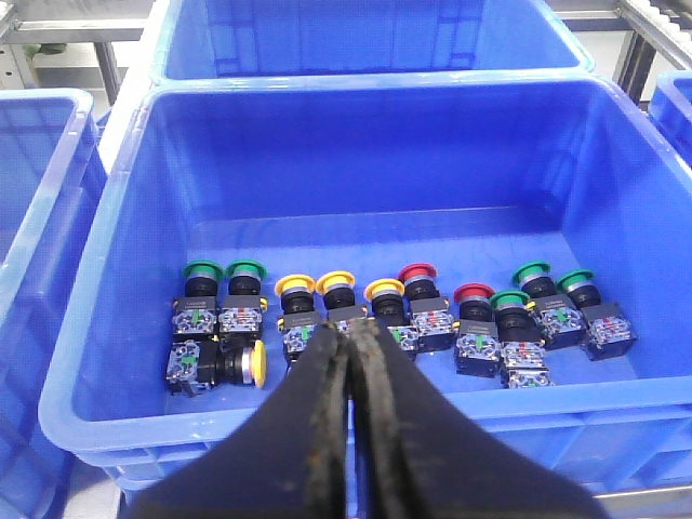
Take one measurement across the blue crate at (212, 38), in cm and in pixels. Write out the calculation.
True size ~ 42.5 cm
Edges: (159, 41), (566, 29)
Apparent size = sqrt((566 - 159)**2 + (41 - 29)**2) = 407 px
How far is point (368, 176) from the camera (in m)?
0.551
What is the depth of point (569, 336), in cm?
46.2
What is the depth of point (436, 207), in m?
0.590
